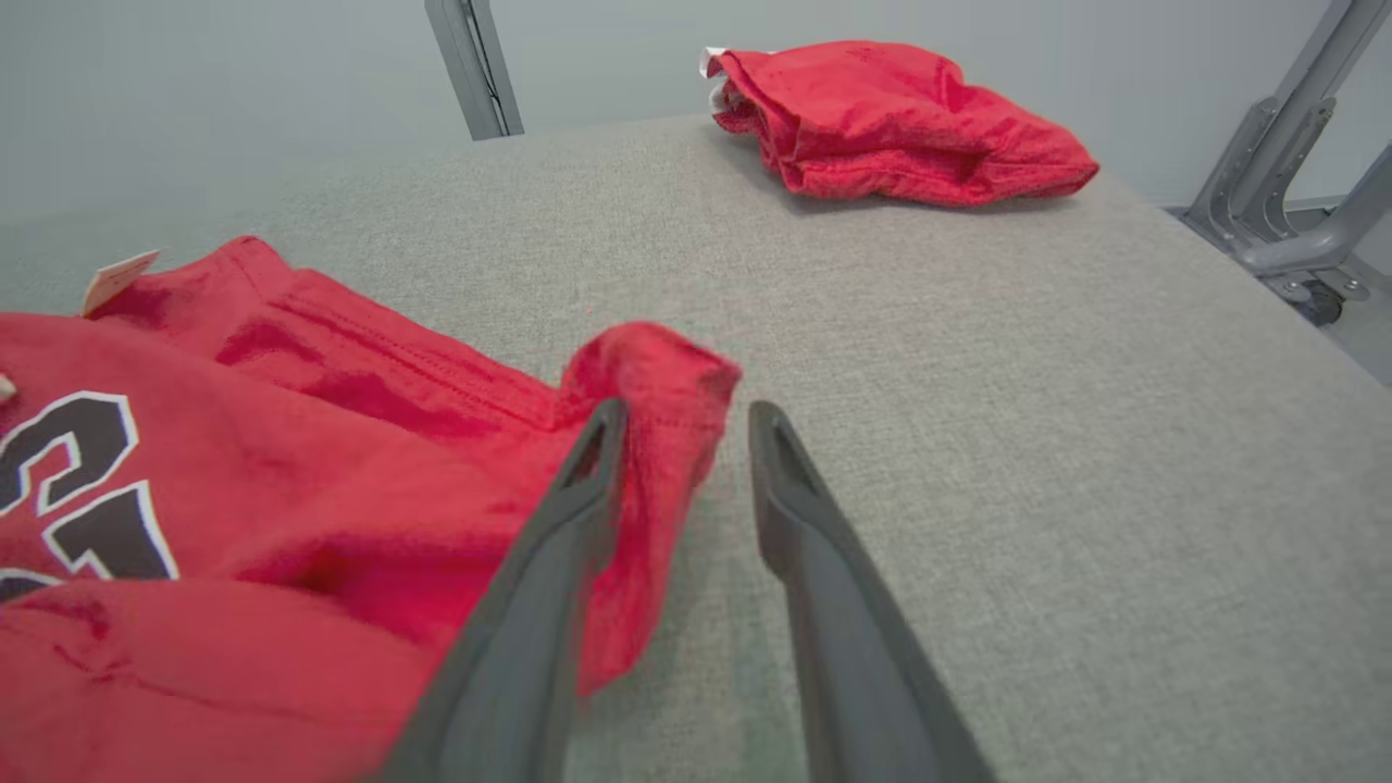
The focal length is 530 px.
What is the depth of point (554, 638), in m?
0.067
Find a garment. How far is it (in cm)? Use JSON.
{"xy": [867, 115], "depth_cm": 23.9}
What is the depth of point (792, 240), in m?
0.238
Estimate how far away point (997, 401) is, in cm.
17.3
